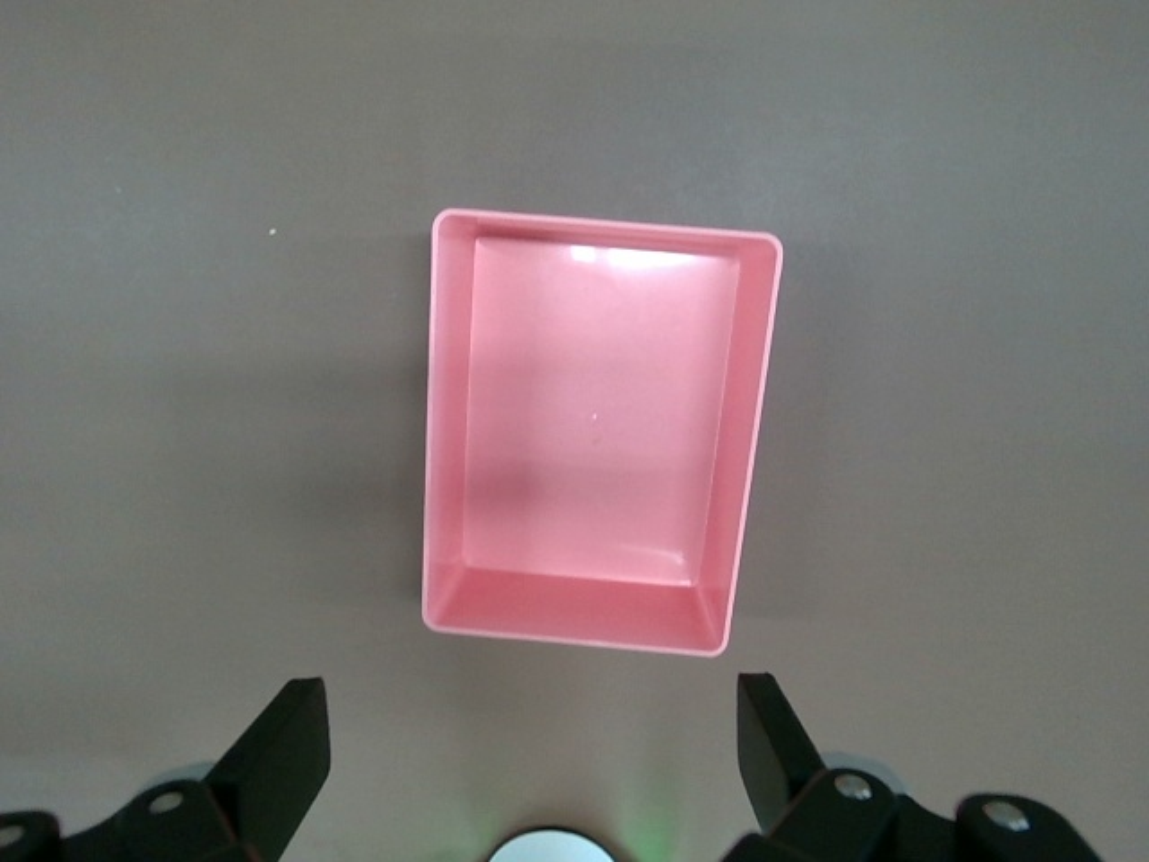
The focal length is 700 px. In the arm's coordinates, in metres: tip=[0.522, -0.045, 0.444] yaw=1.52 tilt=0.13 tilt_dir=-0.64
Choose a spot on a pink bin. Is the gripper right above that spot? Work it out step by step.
Pink bin: pixel (593, 439)
Where the gripper would land: (598, 388)
Error right in the picture ≈ -0.005 m
Error up in the picture ≈ -0.045 m
Picture right, in the arm's axes = (cos(yaw), sin(yaw)) = (cos(1.52), sin(1.52)) = (0.051, 0.999)
Picture up, in the arm's axes = (-sin(yaw), cos(yaw)) = (-0.999, 0.051)
Move = error right * picture right + error up * picture up = -0.005 * (0.051, 0.999) + (-0.045) * (-0.999, 0.051) = (0.045, -0.007) m
Target = tip + move = (0.522, -0.045) + (0.045, -0.007) = (0.567, -0.052) m
Distance to move = sqrt(0.045^2 + (-0.007)^2) = 0.046 m
Lined up (within 0.02 m)? 0.046 >= 0.02, so no
